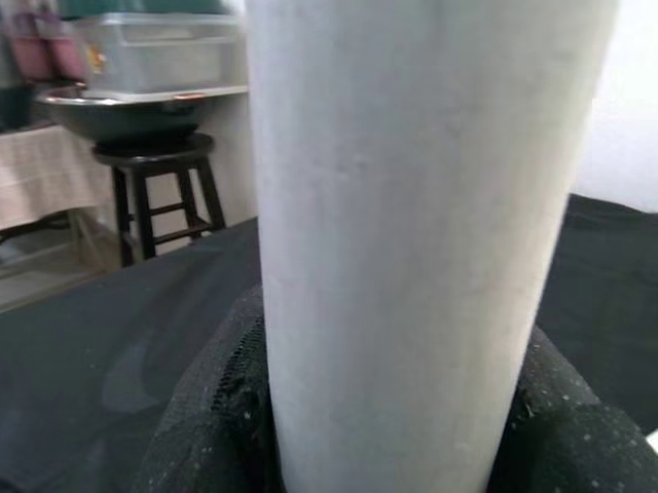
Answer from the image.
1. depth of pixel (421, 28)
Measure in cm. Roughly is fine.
4
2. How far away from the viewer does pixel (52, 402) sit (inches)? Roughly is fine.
10
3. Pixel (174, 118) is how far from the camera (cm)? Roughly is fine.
98
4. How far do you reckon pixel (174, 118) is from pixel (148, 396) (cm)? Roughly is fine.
86
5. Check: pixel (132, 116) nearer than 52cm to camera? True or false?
False
